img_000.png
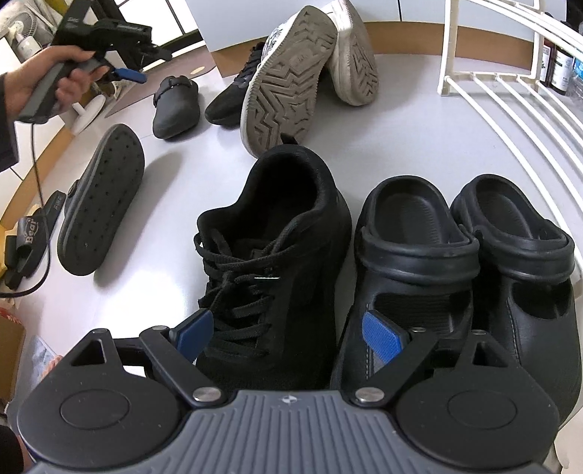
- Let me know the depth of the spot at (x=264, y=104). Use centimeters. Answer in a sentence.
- That's 34.2 cm.
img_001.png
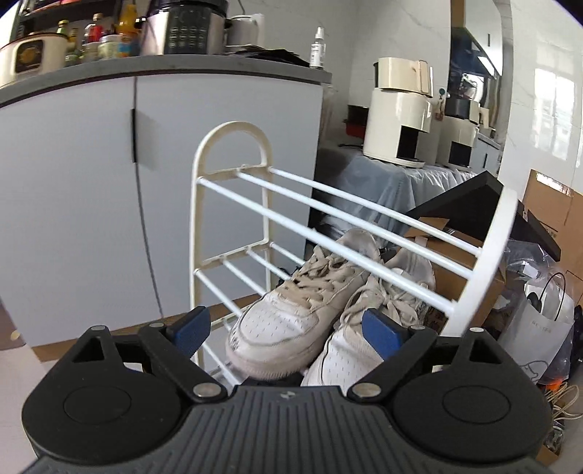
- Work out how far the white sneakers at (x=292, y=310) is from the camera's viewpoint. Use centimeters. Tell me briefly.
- 31.4 cm.
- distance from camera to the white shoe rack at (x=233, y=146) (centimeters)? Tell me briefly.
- About 62.0 cm from the camera.
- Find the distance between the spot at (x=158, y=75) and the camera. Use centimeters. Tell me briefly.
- Looks like 44.3 cm.
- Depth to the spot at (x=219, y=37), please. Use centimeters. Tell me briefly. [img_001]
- About 61.7 cm from the camera.
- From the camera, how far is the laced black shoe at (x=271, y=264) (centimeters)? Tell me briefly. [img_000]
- Looks like 17.7 cm.
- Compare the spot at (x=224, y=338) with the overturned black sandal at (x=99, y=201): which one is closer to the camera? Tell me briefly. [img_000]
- Looks like the spot at (x=224, y=338).
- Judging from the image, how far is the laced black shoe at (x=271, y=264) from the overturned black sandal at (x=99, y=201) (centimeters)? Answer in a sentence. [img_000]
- The distance is about 36.9 cm.
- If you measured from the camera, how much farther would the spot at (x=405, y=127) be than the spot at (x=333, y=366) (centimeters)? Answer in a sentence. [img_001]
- My estimate is 50.4 cm.
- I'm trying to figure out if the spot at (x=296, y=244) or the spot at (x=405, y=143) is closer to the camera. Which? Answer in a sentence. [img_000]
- The spot at (x=296, y=244) is nearer the lens.
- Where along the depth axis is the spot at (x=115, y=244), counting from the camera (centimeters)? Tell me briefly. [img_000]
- Close to 42.4 cm.
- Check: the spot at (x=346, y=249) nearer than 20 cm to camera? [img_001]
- no
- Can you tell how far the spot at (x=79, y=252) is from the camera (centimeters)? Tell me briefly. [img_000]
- Close to 33.7 cm.
